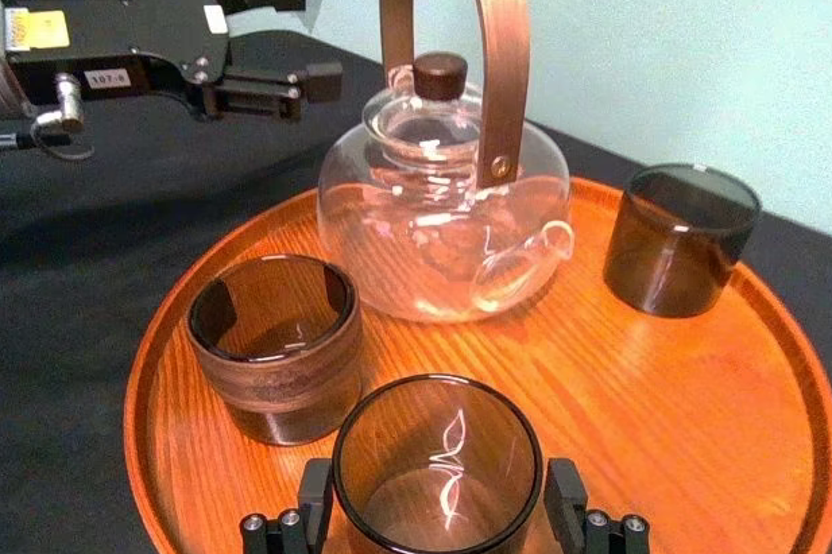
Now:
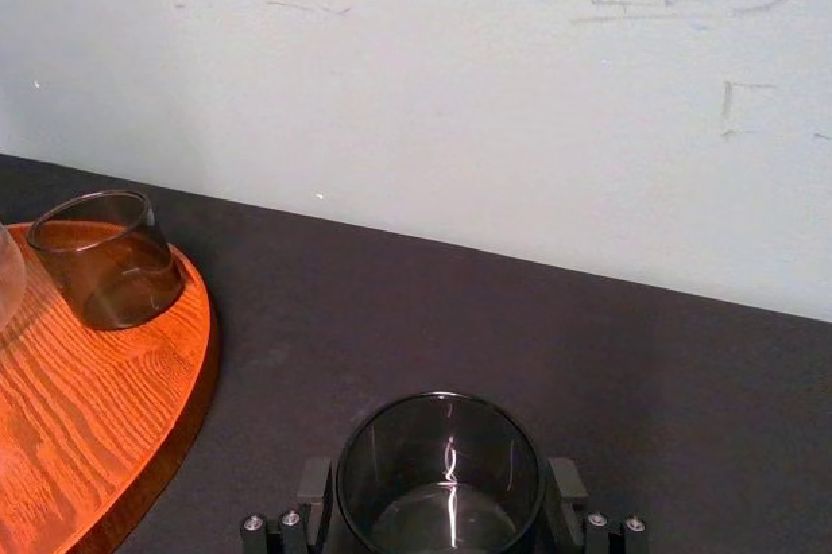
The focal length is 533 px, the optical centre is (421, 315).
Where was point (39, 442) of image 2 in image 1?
[636, 429]
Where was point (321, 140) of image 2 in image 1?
out of view
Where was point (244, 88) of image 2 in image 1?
[830, 71]
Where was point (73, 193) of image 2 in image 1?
hidden
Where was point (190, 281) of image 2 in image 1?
[726, 280]
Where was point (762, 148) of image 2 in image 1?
out of view
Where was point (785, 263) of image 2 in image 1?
out of view
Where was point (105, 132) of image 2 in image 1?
[572, 83]
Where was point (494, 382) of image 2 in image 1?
out of view
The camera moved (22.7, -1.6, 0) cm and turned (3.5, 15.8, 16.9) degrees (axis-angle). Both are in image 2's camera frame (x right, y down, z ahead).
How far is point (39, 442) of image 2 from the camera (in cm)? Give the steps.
In image 1: (636, 429)
Lens distortion: small
Corrected for the turn = (636, 429) rotated by (-3.5, -15.8, -16.9) degrees = (508, 411)
Parallax in x = 508 - 39 = 469 px
Pixels from centre = 508 - 421 = 87 px
Depth = (focal length * move right - pixels from centre * move ahead) / parallax = (533 * 22.7 - 87 * 0) / 469 = (12099.1 - 0) / 469 = 12099.1 / 469 = 25.8 cm
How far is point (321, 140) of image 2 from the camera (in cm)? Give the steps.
In image 1: out of view, so can't triangulate
Depth ≈ 37.6 cm
